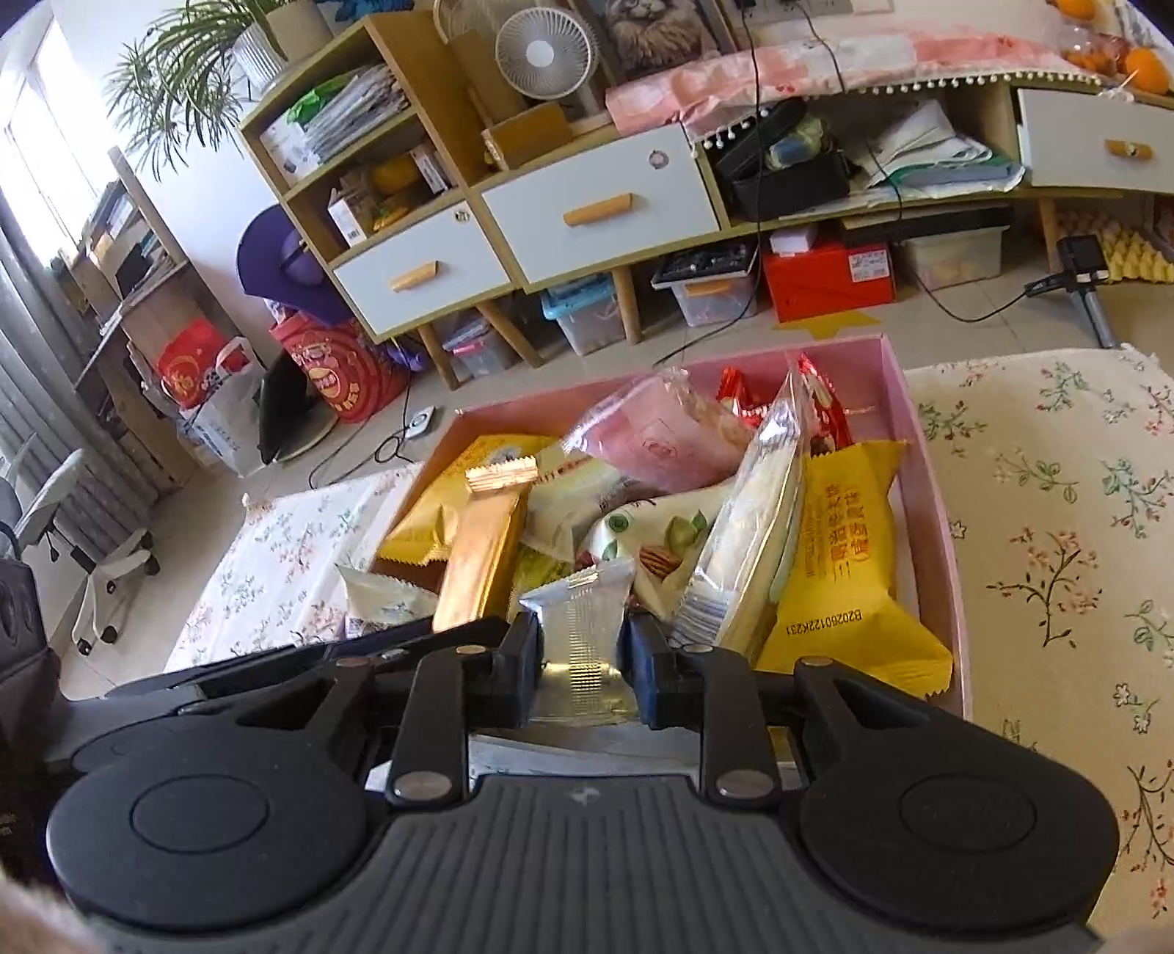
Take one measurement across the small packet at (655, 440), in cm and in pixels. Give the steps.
Actual size ≈ 4.3 cm
Endpoints: (639, 480), (686, 372)
Apparent size = √((686 − 639)² + (480 − 372)²) = 118 px
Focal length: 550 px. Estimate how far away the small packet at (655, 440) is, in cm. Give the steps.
Depth = focal length × actual size / apparent size = 550 × 4.3 / 118 = 20.0 cm
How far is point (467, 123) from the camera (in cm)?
81.6
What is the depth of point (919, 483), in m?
0.179
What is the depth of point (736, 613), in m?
0.152
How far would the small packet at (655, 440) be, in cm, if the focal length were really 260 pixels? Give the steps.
Depth = focal length × actual size / apparent size = 260 × 4.3 / 118 = 9.5 cm
